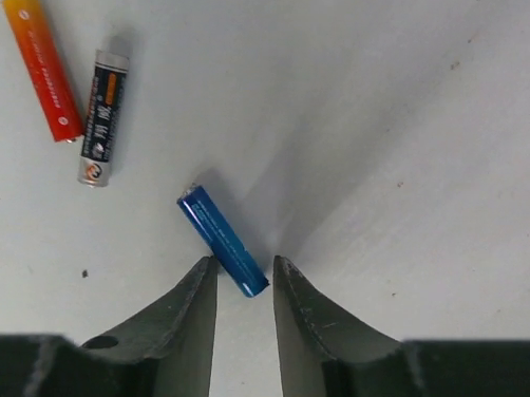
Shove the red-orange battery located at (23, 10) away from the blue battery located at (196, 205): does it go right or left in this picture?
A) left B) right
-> A
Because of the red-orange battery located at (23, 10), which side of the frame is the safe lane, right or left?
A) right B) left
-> A
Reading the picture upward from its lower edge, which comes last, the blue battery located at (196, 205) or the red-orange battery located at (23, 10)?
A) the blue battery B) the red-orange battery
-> B
